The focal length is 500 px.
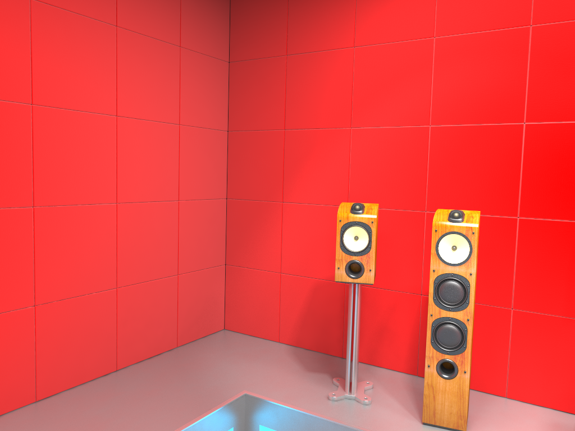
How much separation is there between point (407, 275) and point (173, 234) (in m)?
1.52

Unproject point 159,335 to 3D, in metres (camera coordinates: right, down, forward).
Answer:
(-0.83, 0.78, 3.24)

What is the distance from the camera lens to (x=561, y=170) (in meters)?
2.54

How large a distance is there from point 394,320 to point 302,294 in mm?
664

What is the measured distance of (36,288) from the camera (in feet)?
8.21

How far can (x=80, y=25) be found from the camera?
261 centimetres

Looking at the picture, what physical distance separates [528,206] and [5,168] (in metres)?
2.62

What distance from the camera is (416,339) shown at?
9.84ft

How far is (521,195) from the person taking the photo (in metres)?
2.65

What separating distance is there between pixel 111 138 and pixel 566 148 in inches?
95.8

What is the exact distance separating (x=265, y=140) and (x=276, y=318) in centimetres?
127

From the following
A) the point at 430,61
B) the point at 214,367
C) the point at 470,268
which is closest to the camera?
the point at 470,268

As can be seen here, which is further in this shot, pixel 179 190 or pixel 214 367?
pixel 179 190

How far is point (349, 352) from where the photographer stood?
2.67 metres

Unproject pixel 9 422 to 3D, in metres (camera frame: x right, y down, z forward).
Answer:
(-1.30, 0.97, 2.33)

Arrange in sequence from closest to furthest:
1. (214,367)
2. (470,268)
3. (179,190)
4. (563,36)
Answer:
(470,268) < (563,36) < (214,367) < (179,190)

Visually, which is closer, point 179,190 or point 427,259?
point 427,259

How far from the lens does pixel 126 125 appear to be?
2905 mm

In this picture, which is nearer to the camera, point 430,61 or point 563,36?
point 563,36

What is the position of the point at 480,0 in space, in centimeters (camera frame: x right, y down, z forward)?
(105, -117, 270)

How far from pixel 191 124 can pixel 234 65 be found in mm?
608

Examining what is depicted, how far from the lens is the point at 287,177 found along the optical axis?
3429 millimetres

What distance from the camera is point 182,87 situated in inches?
128
